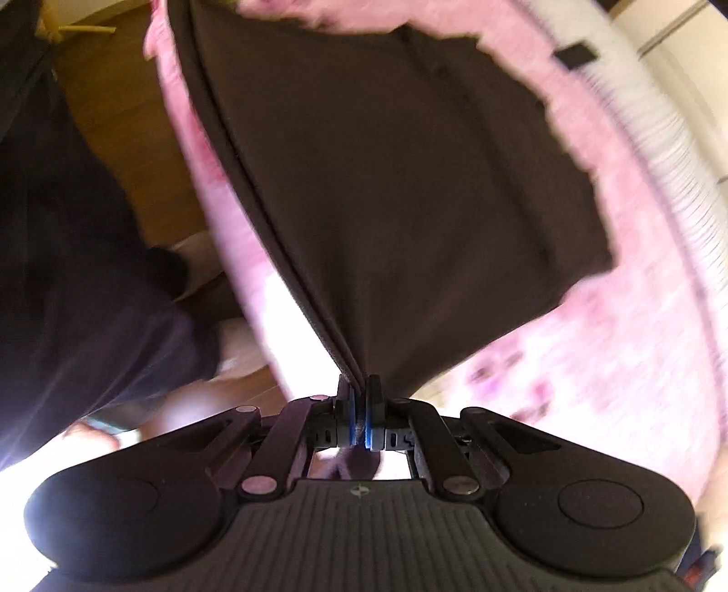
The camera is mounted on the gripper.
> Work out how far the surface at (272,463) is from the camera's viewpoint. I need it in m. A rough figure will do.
0.07
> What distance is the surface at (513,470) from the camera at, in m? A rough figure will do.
0.06
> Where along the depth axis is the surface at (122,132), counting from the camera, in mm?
924
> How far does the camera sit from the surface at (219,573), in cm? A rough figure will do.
4
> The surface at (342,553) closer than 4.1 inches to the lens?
yes
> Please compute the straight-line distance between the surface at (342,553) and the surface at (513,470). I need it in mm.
38
